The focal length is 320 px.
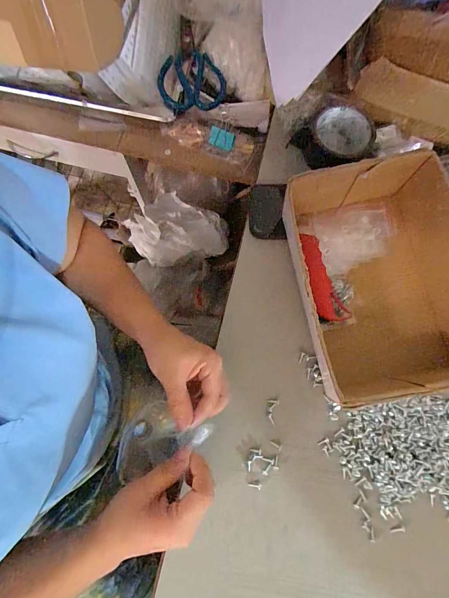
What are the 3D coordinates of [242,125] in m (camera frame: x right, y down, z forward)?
(0.033, -0.308, 0.572)

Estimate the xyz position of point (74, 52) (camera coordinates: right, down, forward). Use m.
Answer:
(-0.211, -0.347, 0.455)

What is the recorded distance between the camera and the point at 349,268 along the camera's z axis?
1.372 ft

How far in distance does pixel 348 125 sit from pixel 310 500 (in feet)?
1.681

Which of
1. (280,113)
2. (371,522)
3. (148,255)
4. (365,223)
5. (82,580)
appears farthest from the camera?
(148,255)

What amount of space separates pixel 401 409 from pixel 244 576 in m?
0.263

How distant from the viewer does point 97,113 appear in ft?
1.885

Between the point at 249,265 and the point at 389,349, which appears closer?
the point at 389,349

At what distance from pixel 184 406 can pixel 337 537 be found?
0.237 meters

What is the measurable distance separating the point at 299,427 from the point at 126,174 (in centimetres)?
58.4

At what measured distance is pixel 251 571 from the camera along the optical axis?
1.150ft

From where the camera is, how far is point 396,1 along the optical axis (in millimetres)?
313

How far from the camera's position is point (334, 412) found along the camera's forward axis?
0.386m

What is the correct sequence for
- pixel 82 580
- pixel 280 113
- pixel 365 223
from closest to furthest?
pixel 82 580, pixel 365 223, pixel 280 113

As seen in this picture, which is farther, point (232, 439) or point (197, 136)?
point (197, 136)

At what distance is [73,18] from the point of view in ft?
1.376

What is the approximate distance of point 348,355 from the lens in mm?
398

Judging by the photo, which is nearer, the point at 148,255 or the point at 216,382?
the point at 216,382

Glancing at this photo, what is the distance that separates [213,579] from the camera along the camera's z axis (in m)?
0.350

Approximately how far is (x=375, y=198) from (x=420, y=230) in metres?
0.073

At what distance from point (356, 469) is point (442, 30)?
488 millimetres

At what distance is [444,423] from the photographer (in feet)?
1.242

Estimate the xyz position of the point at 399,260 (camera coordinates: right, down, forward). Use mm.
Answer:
(223, -48, 404)
